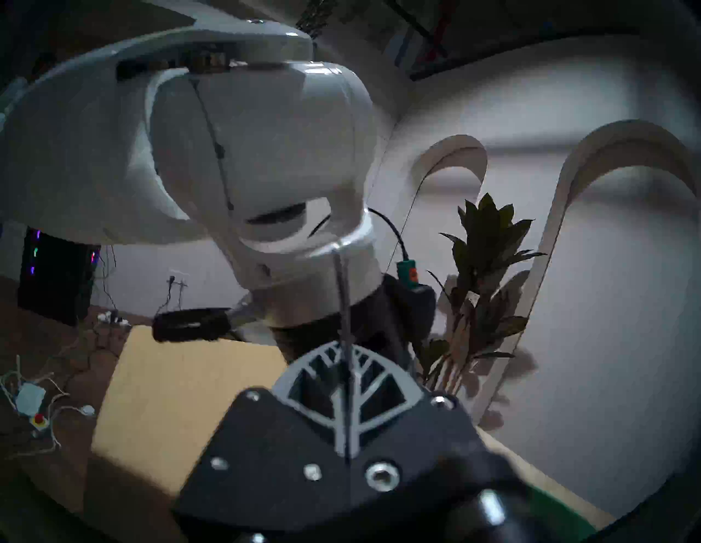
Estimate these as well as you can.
Question: Which of the surface at 482,82 and the surface at 537,204 is at the greater distance from the camera?
Answer: The surface at 482,82

Question: how far between the surface at 482,82 and the surface at 404,311
In feet, please.
Answer: Approx. 8 feet

Question: Is the surface at 484,256 nearer the camera than the surface at 319,55, or is it the reverse?
Answer: The surface at 484,256

Question: Report the depth value at the surface at 477,383. In feet, please.
Answer: Approx. 5 feet

